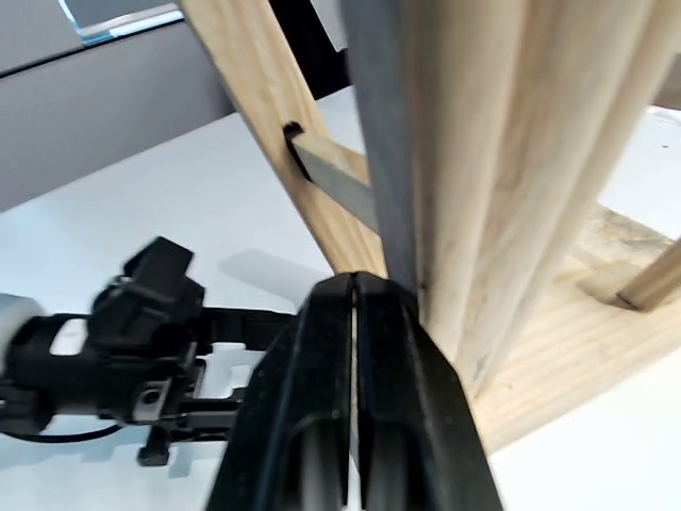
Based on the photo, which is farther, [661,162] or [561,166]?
[661,162]

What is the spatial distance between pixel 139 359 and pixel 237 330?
0.190 ft

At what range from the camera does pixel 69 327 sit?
159 mm

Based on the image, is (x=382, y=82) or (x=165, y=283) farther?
(x=165, y=283)

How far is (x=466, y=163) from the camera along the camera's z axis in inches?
2.63

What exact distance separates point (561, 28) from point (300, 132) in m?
0.116

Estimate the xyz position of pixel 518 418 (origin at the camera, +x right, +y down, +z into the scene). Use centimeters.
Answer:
(9.3, 7.8, 17.3)

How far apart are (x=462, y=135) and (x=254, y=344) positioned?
0.603ft

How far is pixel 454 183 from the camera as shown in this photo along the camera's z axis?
2.71 inches

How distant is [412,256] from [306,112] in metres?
0.113

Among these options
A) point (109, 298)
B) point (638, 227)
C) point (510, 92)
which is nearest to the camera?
point (510, 92)

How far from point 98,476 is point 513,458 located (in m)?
0.238

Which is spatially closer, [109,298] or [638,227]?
[109,298]

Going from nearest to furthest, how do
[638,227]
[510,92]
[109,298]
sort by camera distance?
[510,92]
[109,298]
[638,227]

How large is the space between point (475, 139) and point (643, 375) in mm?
196

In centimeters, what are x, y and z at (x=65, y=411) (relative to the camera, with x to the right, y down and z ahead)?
(-13.6, 6.8, 15.6)

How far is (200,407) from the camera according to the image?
164 mm

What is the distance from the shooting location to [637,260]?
0.234 metres

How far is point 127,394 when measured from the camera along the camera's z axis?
0.507ft

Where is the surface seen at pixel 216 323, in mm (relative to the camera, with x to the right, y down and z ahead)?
(-80, 32, 202)

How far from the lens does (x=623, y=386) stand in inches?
6.85

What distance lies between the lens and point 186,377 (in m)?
0.167

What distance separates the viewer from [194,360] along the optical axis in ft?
0.573
